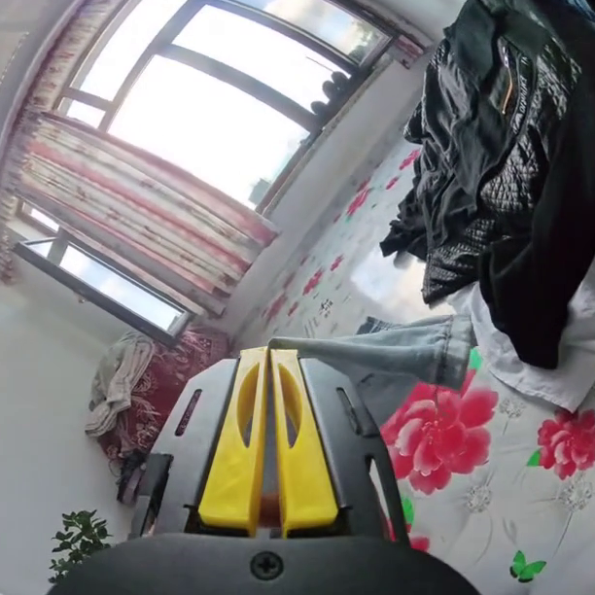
What's the as-the-crow-flies distance from the spot at pixel [265, 326] to the spot at pixel [89, 457], in metres? Answer in JSON. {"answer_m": 1.53}
What's the range from the camera to the spot at pixel [207, 118], in metres? Answer in JSON. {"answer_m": 1.95}
Depth check: is the spot at pixel [206, 475] in front of the spot at pixel [173, 216] from the camera's point of view? Answer in JSON. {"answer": true}
Tell me the distance from the viewpoint to the spot at pixel [265, 326]. Report lengths in metres. Answer in JSON. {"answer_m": 1.83}
Is the distance from the camera to the spot at pixel [317, 218] smaller than the distance from the camera to the spot at pixel [423, 295]? Answer in JSON. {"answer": false}
What's the distance between the spot at pixel [317, 218] and the spot at pixel [206, 475], in metres? Answer in JSON. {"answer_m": 2.25}
